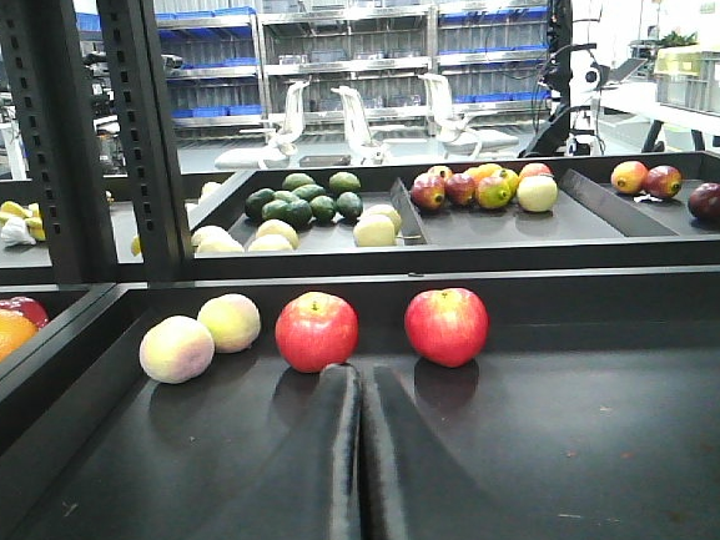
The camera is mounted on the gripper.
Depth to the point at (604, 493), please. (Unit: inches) 20.4 inches
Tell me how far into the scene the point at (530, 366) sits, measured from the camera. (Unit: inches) 28.6 inches
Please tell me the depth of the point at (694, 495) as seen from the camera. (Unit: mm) 509 millimeters
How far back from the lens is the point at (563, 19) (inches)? 86.4 inches
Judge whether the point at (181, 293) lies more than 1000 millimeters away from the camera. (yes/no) no
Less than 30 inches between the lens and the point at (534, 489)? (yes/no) yes
